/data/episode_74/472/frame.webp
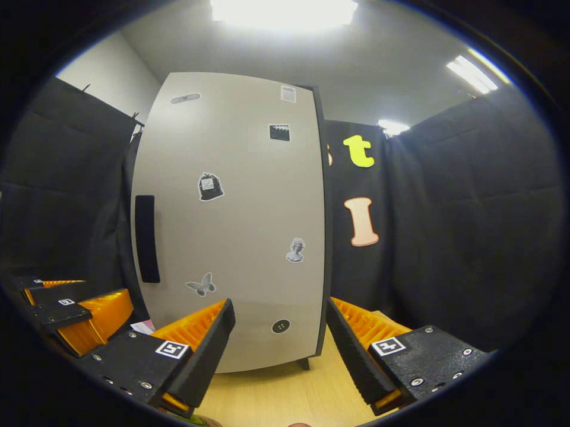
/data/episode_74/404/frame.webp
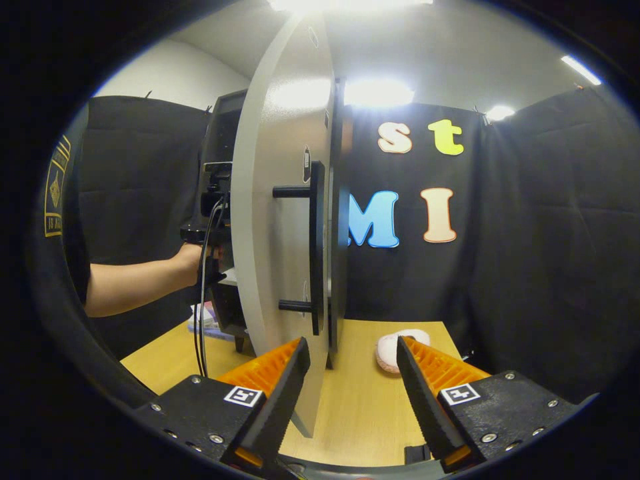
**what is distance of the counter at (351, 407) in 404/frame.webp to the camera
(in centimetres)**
37.4

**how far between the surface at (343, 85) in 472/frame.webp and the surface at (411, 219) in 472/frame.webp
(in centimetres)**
148.0

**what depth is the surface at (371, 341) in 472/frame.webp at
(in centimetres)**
7.5

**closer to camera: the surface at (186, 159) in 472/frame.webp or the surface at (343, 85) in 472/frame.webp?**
surface at (186, 159) in 472/frame.webp

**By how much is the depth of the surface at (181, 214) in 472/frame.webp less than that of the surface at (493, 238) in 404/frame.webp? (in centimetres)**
50.5

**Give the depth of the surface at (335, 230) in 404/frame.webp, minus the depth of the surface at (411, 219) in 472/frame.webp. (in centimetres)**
-45.2

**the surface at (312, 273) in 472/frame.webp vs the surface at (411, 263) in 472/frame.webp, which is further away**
surface at (411, 263) in 472/frame.webp

